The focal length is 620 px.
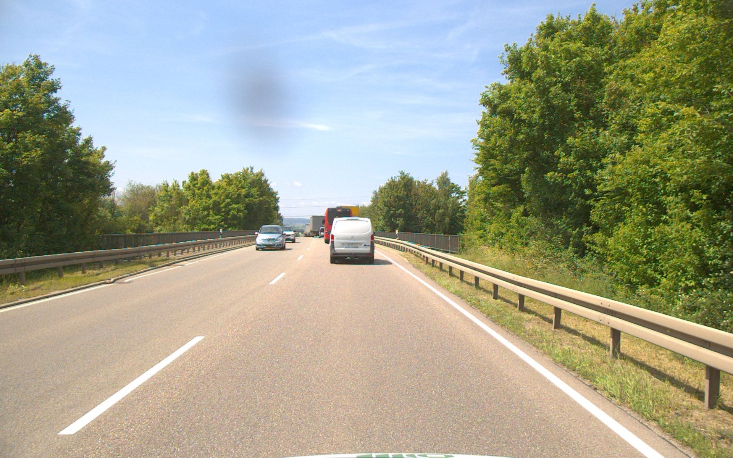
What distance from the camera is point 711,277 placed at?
9.40 m

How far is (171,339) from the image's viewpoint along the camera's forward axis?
8.33m

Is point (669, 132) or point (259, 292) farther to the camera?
point (259, 292)

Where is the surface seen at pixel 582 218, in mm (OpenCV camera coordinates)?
(5785, -175, 17008)

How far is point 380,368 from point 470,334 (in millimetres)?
2618

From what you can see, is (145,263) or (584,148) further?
(145,263)

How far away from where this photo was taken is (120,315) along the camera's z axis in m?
10.6

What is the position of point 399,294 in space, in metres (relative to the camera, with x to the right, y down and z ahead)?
(0.61, 1.51, 14.13)

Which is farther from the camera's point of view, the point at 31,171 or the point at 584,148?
the point at 31,171

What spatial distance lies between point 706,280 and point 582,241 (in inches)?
292

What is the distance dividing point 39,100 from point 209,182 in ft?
182

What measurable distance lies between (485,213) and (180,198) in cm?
5254

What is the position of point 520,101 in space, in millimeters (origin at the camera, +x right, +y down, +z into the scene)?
(3961, -3156, 16522)

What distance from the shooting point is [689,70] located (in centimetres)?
855

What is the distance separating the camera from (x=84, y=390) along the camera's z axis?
18.8 feet

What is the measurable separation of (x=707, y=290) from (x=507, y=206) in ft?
54.9

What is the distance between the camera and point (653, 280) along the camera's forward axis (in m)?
11.9

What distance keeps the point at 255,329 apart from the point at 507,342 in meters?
3.61

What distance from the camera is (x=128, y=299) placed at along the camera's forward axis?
13.1 metres

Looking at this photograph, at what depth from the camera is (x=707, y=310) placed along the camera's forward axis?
9.26m

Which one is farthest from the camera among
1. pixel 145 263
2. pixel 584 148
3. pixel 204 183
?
pixel 204 183

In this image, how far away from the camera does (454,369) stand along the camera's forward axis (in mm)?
6631

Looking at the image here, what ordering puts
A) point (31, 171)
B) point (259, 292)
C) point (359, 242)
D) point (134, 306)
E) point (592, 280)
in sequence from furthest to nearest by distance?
point (359, 242) > point (31, 171) > point (259, 292) > point (592, 280) > point (134, 306)
